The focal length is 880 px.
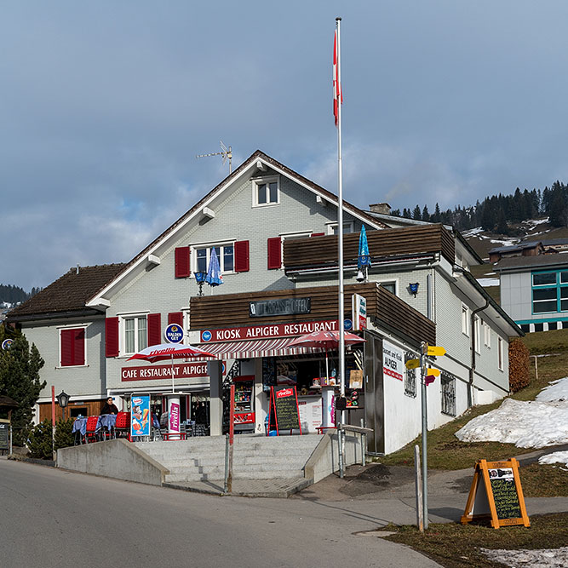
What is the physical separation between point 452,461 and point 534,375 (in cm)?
2595

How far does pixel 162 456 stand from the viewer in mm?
22250

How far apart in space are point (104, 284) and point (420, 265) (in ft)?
47.4

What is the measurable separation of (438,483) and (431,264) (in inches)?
434

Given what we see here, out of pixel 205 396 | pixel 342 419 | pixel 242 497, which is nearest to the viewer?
pixel 242 497

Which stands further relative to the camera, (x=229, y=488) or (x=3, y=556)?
(x=229, y=488)

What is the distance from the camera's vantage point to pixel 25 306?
129ft

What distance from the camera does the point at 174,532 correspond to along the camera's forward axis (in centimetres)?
1234

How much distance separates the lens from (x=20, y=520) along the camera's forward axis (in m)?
13.2

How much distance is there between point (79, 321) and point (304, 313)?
49.6 ft

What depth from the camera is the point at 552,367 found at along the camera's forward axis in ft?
157

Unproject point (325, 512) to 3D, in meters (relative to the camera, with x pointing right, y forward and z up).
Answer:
(0.74, 15.59, -4.02)

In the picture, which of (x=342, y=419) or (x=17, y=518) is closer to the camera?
(x=17, y=518)

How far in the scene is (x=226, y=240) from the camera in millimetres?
34906

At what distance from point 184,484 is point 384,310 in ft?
27.3

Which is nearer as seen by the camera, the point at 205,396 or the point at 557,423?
the point at 557,423

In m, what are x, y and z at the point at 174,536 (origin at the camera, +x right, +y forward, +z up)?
(-1.47, 11.94, -3.41)

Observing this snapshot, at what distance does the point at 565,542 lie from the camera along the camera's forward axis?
11.3 metres

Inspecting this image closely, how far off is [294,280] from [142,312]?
7.97 meters

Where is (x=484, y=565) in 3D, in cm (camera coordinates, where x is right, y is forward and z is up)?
(230, 1017, -323)

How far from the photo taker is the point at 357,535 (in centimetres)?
1243

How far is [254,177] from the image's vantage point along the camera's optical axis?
114 feet

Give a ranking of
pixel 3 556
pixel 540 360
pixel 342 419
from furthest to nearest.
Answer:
pixel 540 360, pixel 342 419, pixel 3 556
